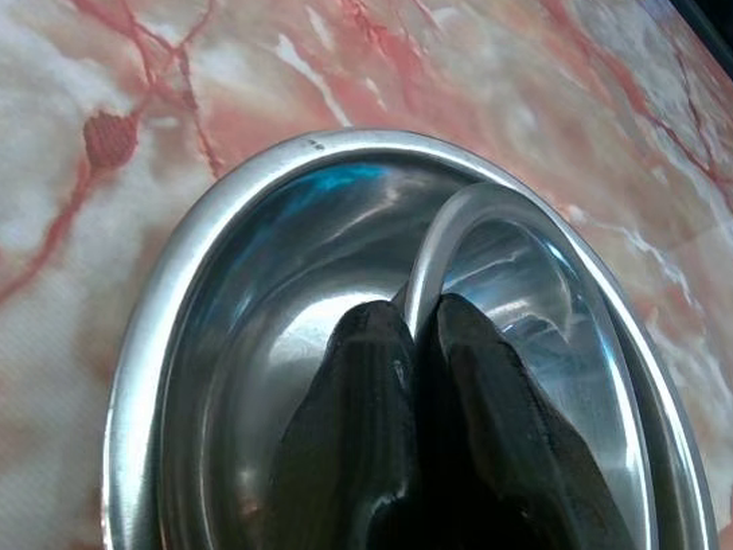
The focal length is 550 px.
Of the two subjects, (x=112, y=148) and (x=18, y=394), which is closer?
(x=18, y=394)

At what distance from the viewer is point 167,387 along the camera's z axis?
10.5 cm

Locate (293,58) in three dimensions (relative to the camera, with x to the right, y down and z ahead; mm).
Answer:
(-28, -82, 211)

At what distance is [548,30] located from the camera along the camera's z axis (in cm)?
38.9

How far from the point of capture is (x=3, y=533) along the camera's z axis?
0.324ft

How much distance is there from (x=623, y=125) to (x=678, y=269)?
0.388ft

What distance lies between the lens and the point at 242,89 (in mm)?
187

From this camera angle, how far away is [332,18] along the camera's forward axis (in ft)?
0.78

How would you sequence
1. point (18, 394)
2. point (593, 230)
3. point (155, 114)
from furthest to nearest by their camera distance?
point (593, 230)
point (155, 114)
point (18, 394)

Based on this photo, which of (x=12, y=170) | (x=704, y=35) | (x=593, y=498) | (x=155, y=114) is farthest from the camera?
(x=704, y=35)

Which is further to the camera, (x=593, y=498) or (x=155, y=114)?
(x=155, y=114)

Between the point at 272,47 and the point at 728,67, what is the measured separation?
81.0cm

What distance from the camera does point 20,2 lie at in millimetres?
154

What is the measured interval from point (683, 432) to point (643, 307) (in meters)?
0.13

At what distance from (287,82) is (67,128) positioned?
0.269 ft

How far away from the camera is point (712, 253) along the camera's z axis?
15.22 inches

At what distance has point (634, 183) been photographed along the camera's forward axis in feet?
1.17

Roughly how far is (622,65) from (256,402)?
0.45 meters

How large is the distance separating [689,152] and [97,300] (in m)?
0.49

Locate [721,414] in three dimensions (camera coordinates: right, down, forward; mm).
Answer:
(186, 74, 286)

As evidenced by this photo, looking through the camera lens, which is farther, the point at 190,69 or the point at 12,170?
the point at 190,69

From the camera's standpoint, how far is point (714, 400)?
28.9 centimetres

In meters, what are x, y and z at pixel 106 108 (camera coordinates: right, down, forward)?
(-0.072, -0.046, 0.154)
